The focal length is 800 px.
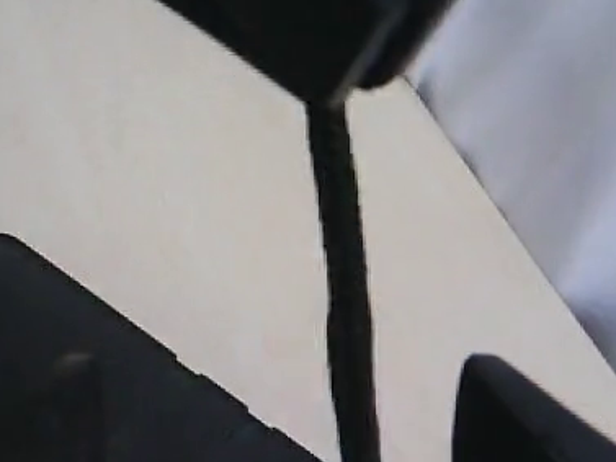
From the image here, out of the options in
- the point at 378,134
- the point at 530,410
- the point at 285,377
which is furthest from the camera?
the point at 378,134

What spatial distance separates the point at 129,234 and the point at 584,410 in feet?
0.939

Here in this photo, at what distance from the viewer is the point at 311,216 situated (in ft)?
1.678

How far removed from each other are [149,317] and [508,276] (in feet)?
0.801

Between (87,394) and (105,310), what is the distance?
0.809 ft

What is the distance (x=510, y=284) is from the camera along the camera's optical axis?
1.754ft

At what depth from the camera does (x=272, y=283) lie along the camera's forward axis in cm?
46.9

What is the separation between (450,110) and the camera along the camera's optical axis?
0.601 meters

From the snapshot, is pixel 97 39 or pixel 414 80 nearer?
pixel 97 39

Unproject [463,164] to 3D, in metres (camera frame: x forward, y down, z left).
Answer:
(0.596, -0.049, -0.113)

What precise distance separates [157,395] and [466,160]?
0.343 meters

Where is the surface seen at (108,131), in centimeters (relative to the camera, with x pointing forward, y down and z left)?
(49.5, -6.2, 12.4)

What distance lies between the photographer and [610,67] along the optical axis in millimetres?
476

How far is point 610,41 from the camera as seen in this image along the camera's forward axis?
0.471 metres

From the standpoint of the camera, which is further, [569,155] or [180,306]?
[569,155]

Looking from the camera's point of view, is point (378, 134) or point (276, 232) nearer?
point (276, 232)

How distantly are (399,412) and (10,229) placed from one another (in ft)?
0.765

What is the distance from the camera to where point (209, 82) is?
55.5cm

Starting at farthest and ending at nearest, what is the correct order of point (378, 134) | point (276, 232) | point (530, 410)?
1. point (378, 134)
2. point (276, 232)
3. point (530, 410)

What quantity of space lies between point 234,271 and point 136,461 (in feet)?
0.558

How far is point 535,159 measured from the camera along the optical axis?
54.1 cm

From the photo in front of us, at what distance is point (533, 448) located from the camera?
93 millimetres

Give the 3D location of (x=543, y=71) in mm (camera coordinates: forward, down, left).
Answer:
(520, -101, -148)
